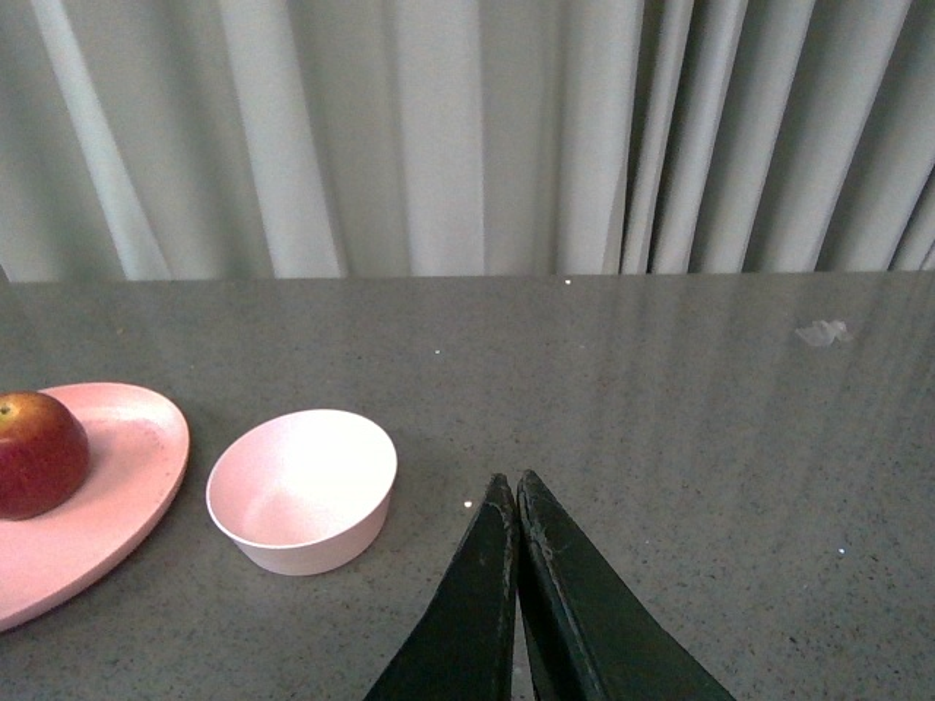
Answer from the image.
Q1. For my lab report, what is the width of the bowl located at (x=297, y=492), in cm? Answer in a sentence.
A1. The breadth of the bowl located at (x=297, y=492) is about 12.0 centimeters.

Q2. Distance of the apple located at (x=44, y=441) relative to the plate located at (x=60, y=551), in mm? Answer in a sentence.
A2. The straight-line distance between the plate located at (x=60, y=551) and the apple located at (x=44, y=441) is 74 millimeters.

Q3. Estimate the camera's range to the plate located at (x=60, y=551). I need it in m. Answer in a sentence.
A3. The plate located at (x=60, y=551) appears at a camera distance of 0.370 meters.

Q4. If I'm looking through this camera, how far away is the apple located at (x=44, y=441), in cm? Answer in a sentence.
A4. Measured from the camera, the apple located at (x=44, y=441) is 38.9 centimeters away.

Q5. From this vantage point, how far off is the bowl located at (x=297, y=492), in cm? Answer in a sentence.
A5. The camera sees the bowl located at (x=297, y=492) at a depth of 41.3 centimeters.

